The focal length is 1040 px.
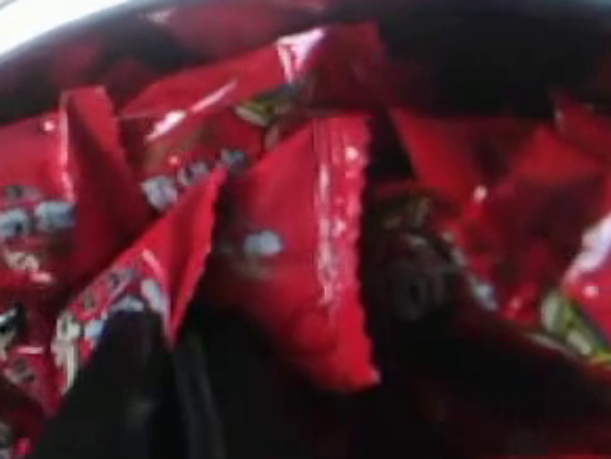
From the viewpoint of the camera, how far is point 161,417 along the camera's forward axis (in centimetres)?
9.5

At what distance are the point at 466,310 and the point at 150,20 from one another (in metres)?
0.050

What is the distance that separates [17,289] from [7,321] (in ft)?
0.061

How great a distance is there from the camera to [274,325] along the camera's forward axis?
10.9cm

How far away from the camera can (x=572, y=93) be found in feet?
0.357

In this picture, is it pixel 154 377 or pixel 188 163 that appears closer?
pixel 154 377

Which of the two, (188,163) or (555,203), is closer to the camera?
(555,203)

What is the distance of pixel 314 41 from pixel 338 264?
0.025 metres

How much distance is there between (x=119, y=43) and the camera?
129 mm

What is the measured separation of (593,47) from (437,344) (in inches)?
1.63

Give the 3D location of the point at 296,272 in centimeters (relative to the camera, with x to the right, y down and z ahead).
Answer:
(-0.1, 0.4, 10.8)

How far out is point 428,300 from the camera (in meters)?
0.121

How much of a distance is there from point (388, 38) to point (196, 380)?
0.042 m

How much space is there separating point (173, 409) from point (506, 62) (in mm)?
49

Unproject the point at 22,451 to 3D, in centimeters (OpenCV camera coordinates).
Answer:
(-4.2, 3.3, 15.5)

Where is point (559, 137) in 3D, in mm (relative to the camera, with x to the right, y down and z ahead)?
(24, -9, 102)

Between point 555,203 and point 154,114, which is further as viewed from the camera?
point 154,114

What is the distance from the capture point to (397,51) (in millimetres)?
114

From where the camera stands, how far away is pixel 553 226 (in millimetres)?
99

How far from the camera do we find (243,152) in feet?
0.389

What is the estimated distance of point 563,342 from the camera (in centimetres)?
10.3
